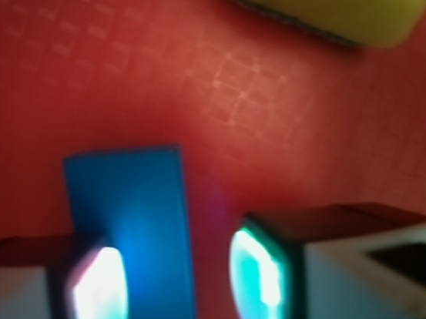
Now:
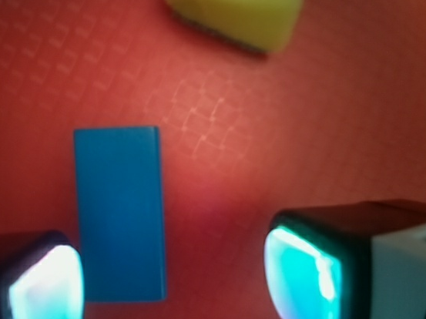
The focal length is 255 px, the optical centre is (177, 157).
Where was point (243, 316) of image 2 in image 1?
out of view
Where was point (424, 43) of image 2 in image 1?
out of view
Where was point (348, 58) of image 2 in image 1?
out of view
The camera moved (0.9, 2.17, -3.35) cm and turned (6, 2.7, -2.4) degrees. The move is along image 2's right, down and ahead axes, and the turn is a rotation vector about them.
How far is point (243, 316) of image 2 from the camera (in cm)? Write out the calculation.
Match in image 1: out of view, so can't triangulate
Depth ≈ 10.2 cm
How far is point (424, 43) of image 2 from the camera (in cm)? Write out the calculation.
Match in image 1: out of view, so can't triangulate
Depth ≈ 10.5 cm
